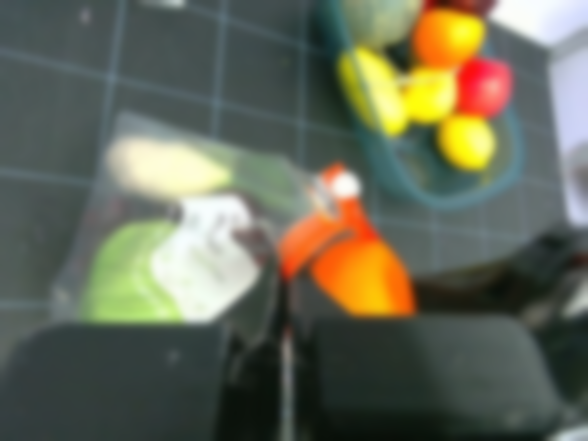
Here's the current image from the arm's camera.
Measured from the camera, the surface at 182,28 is 39.1 cm away.
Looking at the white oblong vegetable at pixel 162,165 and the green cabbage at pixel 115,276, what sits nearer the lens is the green cabbage.
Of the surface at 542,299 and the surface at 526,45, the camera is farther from the surface at 526,45.
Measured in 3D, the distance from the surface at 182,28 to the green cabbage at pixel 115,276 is 29.6 cm.
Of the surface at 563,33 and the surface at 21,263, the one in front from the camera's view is the surface at 21,263.
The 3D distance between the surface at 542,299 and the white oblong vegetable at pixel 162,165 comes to 29.1 cm.
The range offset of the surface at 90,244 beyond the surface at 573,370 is 15.2 cm.
